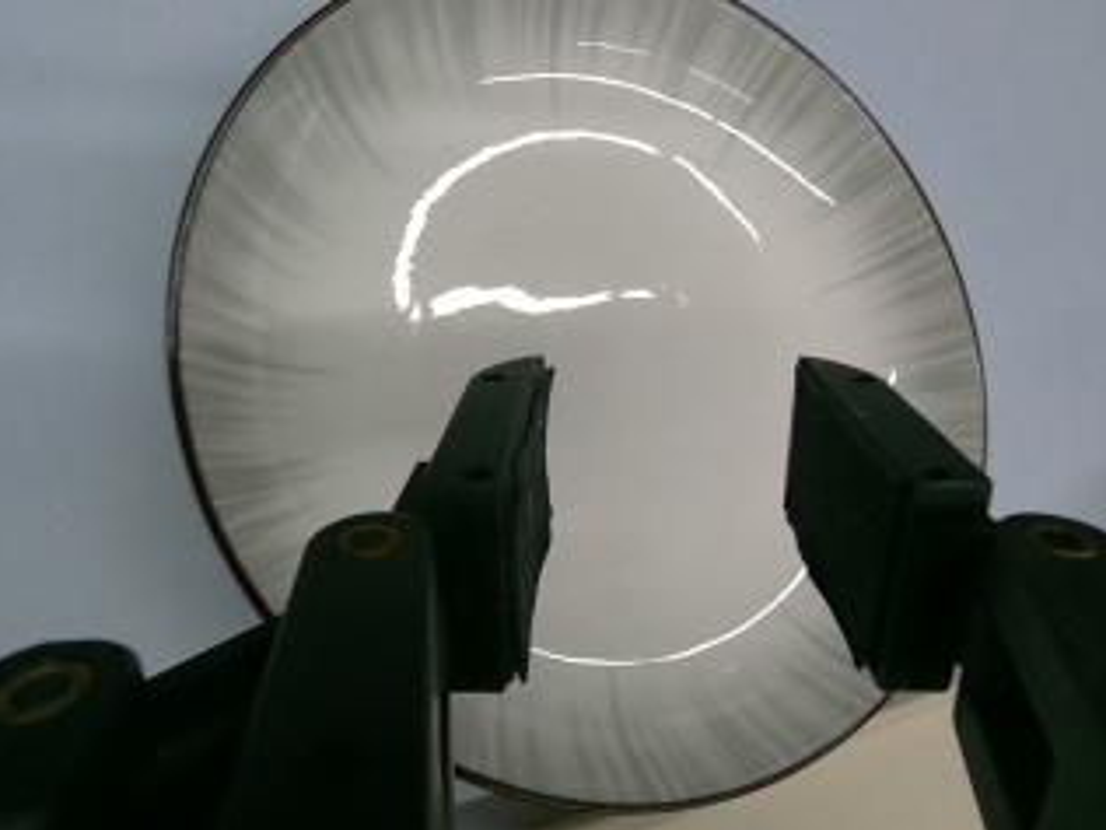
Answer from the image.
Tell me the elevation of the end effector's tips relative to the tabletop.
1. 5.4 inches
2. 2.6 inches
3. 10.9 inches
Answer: 2
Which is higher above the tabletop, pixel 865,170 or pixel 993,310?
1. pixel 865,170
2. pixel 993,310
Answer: 1
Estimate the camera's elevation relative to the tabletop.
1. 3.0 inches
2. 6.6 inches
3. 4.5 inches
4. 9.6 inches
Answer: 2
